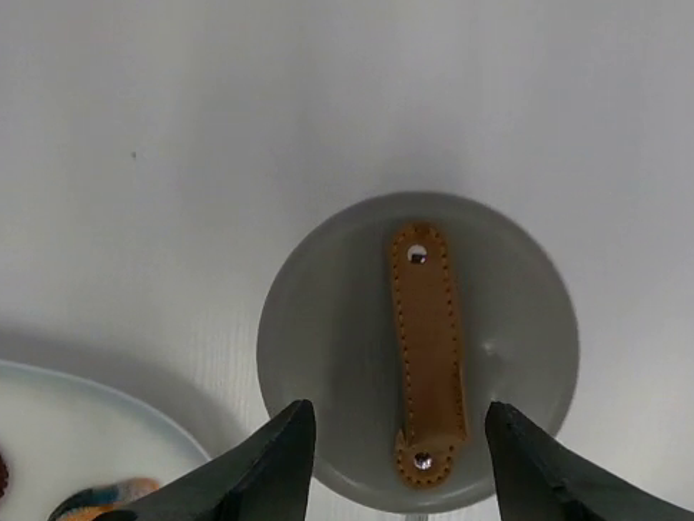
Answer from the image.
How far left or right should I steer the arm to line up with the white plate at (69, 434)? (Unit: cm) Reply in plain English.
The side offset from the fingertips to the white plate works out to 20.3 cm to the left.
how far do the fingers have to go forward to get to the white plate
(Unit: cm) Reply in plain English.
Projected onto the approach axis, the distance from the fingertips to the white plate comes to 9.0 cm.
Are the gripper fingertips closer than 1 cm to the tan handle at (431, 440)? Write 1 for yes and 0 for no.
0
